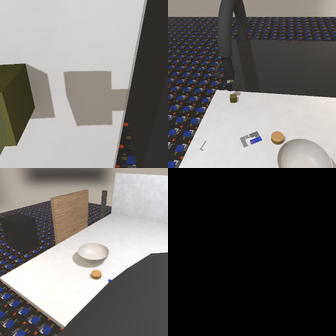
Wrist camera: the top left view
> distance from camera to the spot at (151, 64)? Give it in mm. Leave out the unit.
791
> Need depth of the spot at (17, 37) from the camera. Give it in mm. Leave out the unit.
130
> Depth to the spot at (151, 160), please. Give it in mm. Leave out the unit.
720
